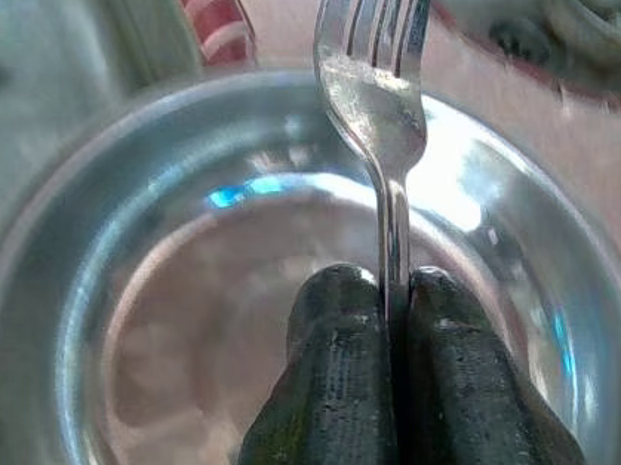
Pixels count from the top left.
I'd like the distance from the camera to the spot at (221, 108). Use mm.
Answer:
About 152mm
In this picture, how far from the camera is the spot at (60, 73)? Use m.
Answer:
About 0.363m
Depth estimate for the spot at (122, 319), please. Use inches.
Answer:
About 6.0in
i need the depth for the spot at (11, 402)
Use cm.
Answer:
About 13.7cm
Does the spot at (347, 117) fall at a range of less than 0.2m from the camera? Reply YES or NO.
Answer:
YES
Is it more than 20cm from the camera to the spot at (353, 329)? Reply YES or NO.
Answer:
NO
